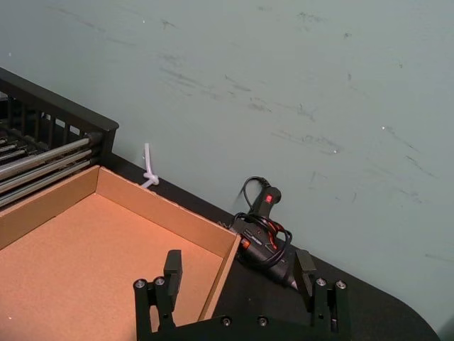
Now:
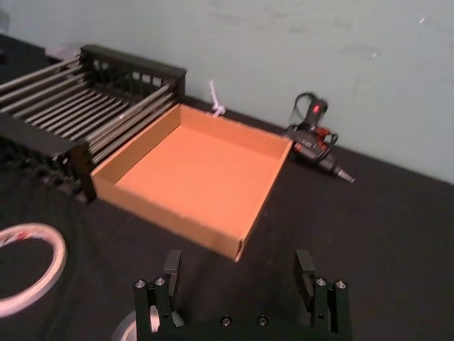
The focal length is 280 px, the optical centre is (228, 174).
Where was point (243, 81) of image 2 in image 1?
[186, 151]
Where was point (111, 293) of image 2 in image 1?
out of view
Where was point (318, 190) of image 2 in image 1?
[267, 306]
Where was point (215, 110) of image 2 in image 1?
[146, 178]
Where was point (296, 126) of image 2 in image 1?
[244, 216]
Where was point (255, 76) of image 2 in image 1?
[201, 148]
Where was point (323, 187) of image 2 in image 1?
[273, 302]
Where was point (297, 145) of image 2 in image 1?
[245, 242]
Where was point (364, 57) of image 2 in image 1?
[324, 152]
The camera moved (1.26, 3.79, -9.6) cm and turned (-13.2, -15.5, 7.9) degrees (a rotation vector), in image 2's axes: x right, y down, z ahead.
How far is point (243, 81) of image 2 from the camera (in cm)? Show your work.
Match in image 1: (186, 151)
Lens distortion: small
With the camera's turn undone = (186, 151) rotated by (13.2, 15.5, -7.9) degrees = (255, 85)
Parallax in x = 255 − 243 = 12 px
Pixels from centre = 255 − 228 = 27 px
Depth = (focal length × move right − pixels from centre × move ahead) / parallax = (280 × 1.26 − 27 × (-9.6)) / 12 = (352.8 − (-259.2)) / 12 = 612 / 12 = 51.0 cm
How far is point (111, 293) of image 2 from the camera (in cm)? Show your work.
Match in image 1: out of view, so can't triangulate
Depth ≈ 26.8 cm
